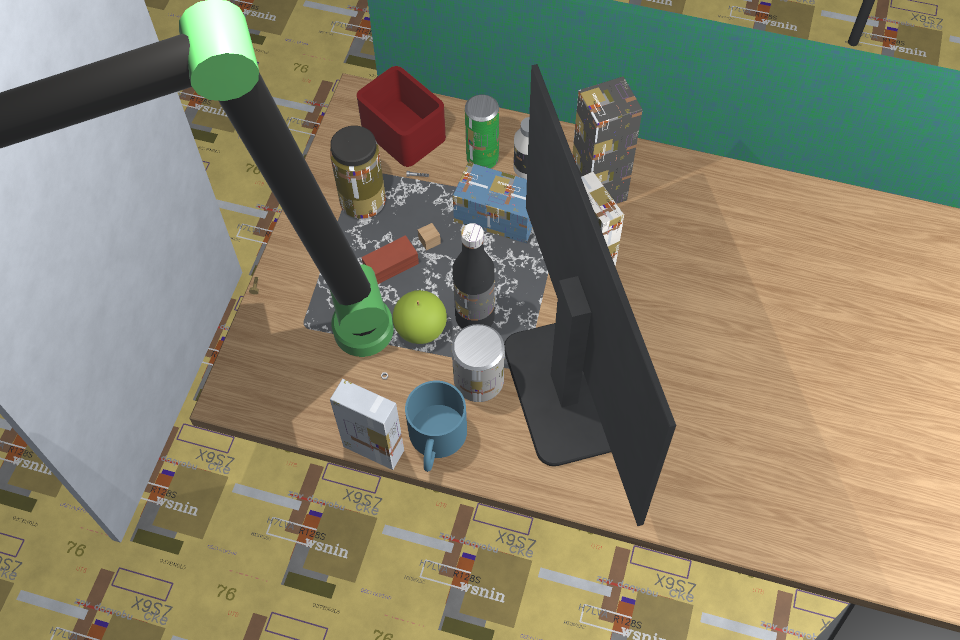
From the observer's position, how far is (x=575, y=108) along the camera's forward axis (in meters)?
2.20

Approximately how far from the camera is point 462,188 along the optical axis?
1819mm

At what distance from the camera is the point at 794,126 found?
2070mm

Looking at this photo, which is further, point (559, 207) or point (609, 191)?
point (609, 191)

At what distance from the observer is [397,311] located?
172.8 cm

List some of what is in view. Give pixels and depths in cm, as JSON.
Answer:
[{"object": "box", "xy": [368, 424], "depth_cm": 156.1}, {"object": "bin", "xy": [404, 112], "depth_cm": 198.2}]

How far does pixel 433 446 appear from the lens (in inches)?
64.78

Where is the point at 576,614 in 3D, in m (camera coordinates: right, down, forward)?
(0.198, 0.603, 2.414)

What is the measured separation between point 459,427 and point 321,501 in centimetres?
99.3

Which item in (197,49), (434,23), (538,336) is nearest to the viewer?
(197,49)

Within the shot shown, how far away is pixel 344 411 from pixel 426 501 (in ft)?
3.32

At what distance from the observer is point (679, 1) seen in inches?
127.00

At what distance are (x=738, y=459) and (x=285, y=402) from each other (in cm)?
65.9

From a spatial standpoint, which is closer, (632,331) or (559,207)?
(632,331)

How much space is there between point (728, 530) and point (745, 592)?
876 millimetres

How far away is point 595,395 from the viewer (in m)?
1.58

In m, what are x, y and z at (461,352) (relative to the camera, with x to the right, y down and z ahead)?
(-0.026, 0.045, 1.640)

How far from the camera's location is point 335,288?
1.61 m
